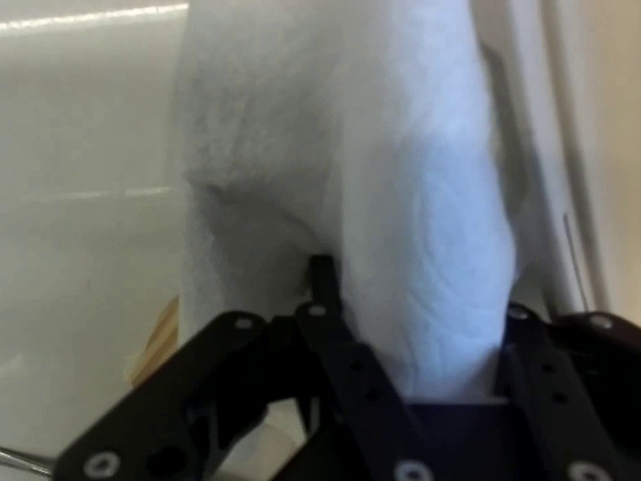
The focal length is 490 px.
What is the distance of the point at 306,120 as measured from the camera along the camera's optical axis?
14.0 cm

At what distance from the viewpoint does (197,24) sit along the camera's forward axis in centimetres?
12.9

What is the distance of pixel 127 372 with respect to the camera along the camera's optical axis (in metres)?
0.203

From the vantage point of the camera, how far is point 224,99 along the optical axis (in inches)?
5.39

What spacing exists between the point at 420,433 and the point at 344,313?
5.5 cm

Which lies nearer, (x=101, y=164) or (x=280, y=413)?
(x=101, y=164)

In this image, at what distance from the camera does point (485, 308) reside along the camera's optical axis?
121mm

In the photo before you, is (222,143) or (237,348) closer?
(237,348)

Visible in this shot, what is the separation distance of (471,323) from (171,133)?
0.099 m

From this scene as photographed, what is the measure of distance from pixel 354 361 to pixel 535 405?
0.033 m

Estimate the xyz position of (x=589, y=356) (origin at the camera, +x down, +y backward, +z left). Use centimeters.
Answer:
(2.7, -11.9, -6.3)

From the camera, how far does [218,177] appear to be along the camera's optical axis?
14.9 cm

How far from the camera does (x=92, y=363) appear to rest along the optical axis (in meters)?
0.202

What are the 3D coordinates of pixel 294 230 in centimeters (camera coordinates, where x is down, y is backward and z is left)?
(-0.3, -15.7, 0.9)

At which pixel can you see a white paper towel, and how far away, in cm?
(453, 254), 12.2 cm

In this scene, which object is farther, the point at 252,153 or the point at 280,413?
the point at 280,413

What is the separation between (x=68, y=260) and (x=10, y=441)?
0.129 m

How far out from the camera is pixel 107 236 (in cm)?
16.6
